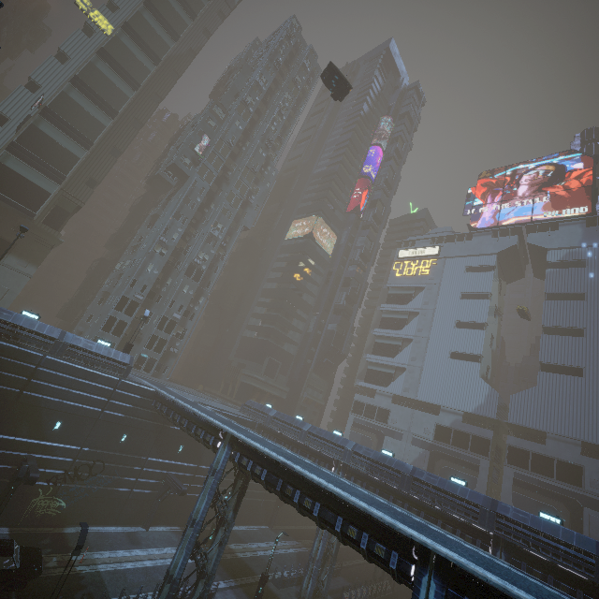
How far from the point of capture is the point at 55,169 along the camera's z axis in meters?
36.8

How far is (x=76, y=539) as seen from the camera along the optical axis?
2366cm

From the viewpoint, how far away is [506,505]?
21.5 m

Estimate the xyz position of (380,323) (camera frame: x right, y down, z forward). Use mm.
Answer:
(17891, 5274, 66188)

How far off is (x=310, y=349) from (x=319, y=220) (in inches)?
1197

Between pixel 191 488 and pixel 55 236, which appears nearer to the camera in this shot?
pixel 191 488

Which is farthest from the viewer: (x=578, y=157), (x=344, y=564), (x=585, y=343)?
(x=578, y=157)

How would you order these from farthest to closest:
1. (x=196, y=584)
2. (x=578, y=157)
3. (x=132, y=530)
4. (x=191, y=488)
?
(x=578, y=157)
(x=191, y=488)
(x=132, y=530)
(x=196, y=584)

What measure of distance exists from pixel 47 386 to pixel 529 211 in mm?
75640

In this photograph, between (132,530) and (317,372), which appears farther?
(317,372)

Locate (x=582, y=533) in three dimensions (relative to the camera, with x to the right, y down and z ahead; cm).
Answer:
(3294, 2717, 3484)

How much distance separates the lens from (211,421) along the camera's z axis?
844 inches

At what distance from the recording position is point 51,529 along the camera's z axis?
2370 centimetres

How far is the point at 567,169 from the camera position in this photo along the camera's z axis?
56.5 m

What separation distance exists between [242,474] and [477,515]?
17335mm

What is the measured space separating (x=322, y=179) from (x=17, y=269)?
63394 mm

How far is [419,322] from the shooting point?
197 ft

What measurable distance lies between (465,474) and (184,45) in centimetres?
8211

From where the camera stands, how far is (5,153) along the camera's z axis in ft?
111

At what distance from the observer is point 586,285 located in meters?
46.0

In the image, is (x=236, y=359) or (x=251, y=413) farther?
(x=236, y=359)

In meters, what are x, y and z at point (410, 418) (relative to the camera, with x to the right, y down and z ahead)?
(19.29, 20.76, 52.09)

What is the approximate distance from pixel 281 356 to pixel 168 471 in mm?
33424
